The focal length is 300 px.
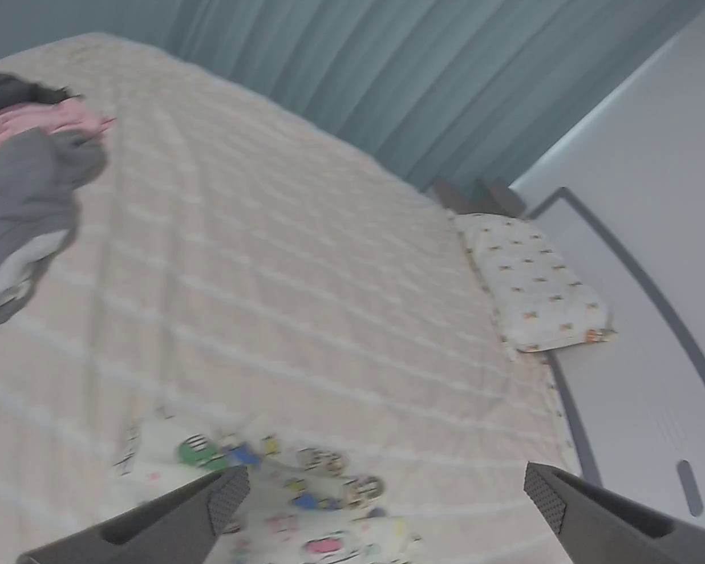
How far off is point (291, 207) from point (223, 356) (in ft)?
1.226

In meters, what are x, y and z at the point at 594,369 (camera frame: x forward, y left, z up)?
(0.725, -0.768, -0.257)

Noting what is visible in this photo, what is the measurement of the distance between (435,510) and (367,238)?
56.3 cm

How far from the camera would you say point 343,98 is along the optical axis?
123.0cm

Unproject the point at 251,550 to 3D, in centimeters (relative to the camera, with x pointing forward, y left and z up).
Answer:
(17.5, 8.9, -21.2)

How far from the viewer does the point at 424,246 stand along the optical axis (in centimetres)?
85.8

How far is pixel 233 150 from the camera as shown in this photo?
0.643 metres

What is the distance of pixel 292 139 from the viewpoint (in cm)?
85.4

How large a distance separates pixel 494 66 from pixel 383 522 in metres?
1.609

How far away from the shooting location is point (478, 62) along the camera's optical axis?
109.2 cm

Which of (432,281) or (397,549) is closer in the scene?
(397,549)

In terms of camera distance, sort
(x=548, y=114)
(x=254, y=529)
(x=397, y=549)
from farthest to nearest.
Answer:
(x=548, y=114), (x=397, y=549), (x=254, y=529)

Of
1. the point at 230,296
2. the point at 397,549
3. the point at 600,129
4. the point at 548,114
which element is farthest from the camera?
the point at 548,114

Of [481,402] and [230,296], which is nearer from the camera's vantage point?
[230,296]

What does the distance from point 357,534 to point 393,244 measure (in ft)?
2.115

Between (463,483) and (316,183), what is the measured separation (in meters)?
0.725

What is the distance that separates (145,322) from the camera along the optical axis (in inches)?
11.71

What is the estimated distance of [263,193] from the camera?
0.590m

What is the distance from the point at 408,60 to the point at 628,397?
1487 millimetres

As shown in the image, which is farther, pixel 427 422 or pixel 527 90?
pixel 527 90

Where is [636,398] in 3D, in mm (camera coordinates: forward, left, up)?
(569, -811, -309)

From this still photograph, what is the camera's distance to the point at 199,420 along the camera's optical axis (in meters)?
0.264

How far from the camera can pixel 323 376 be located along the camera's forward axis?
0.382 meters
